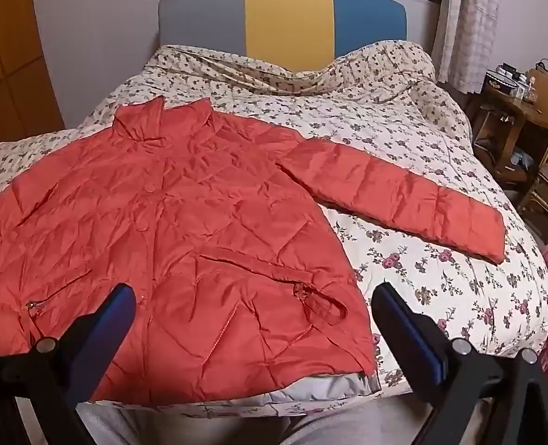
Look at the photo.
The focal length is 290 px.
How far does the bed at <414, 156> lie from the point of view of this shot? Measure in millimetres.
around 582 millimetres

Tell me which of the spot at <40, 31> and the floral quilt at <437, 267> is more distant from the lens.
the spot at <40, 31>

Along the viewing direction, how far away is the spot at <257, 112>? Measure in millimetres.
around 768 millimetres

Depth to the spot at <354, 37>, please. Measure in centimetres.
around 103.3 centimetres

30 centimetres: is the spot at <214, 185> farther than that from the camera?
yes

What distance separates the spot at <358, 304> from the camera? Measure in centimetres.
around 29.7 centimetres

